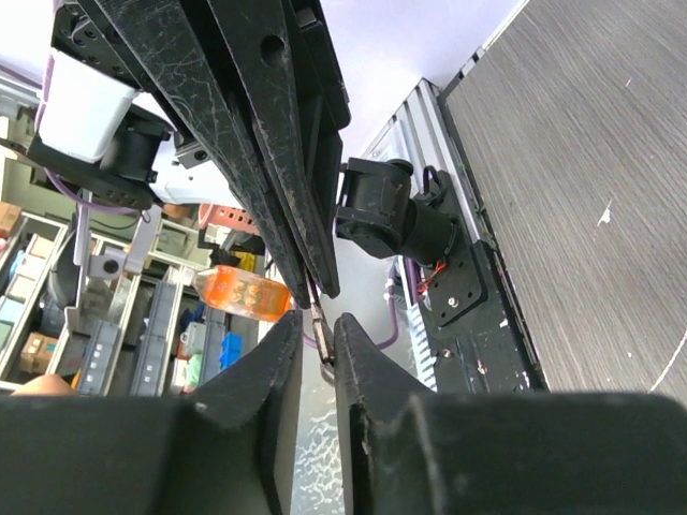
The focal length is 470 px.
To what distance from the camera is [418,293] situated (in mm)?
549

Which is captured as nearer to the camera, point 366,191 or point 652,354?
point 652,354

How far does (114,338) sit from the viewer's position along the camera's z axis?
3.651 meters

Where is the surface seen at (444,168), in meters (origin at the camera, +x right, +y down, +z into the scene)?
(0.127, -0.111, 0.590)

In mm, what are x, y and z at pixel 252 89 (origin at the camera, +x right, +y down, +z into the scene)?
(-27, -50, 139)

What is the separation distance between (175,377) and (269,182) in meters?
3.976

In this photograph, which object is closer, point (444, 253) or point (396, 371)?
point (396, 371)

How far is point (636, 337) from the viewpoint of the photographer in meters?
0.327

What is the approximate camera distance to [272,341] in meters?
0.110

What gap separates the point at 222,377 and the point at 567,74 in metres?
0.491

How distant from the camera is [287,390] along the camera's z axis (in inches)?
3.63

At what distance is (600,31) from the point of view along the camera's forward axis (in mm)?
447

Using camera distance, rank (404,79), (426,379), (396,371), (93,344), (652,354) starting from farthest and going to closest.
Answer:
(93,344) > (404,79) > (426,379) > (652,354) > (396,371)

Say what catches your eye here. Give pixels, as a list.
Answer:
- small dark metal key [317,326]

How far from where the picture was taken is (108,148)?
1.458ft

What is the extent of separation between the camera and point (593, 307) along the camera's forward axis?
1.190ft

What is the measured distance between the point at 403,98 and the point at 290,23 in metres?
0.633

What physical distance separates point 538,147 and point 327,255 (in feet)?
1.266
